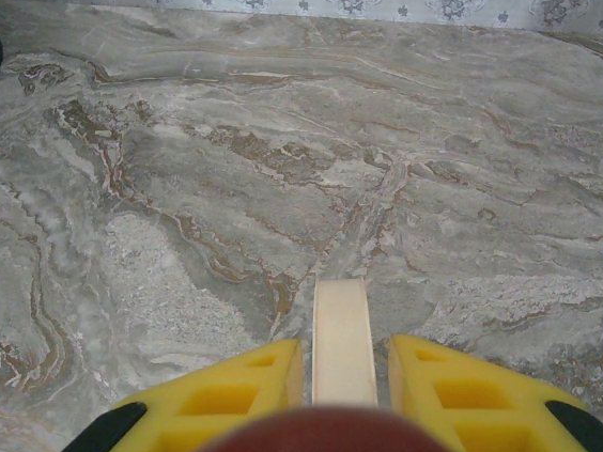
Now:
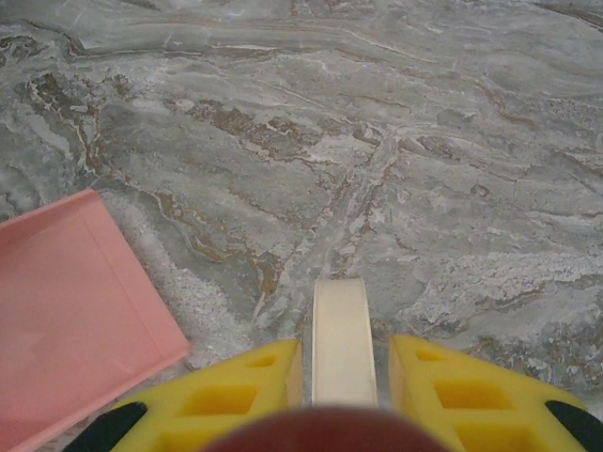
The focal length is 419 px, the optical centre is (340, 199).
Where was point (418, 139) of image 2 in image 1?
[427, 164]
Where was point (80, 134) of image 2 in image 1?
[104, 158]
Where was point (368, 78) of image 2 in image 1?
[378, 104]
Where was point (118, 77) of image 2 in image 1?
[140, 103]
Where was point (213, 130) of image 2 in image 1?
[230, 155]
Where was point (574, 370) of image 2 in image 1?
[580, 391]
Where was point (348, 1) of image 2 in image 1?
[358, 30]
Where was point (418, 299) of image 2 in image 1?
[428, 320]
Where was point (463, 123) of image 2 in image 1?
[470, 148]
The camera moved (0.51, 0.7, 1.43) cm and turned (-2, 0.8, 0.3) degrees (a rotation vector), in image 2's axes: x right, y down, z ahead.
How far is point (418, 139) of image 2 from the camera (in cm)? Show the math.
Match in image 1: (427, 164)
Lens distortion: small
Without the rotation = (427, 164) rotated by (2, -0.8, -0.3) degrees = (421, 149)
Shift in y = 149 − 139 = 10 px
Pixels from centre = 149 − 199 = -50 px
Depth = (focal length × move down − pixels from centre × move ahead) ÷ shift = (419 × 0.7 − (-50) × 1.43) ÷ 10 = (293.3 − (-71.5)) ÷ 10 = 364.8 ÷ 10 = 36.5 cm
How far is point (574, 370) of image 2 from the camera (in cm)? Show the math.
Match in image 1: (580, 391)
Lens distortion: small
Without the rotation = (580, 391) rotated by (2, -0.8, -0.3) degrees = (570, 371)
Shift in x = 570 − 574 = -4 px, too small to triangulate
Estimated depth ≈ 26.3 cm
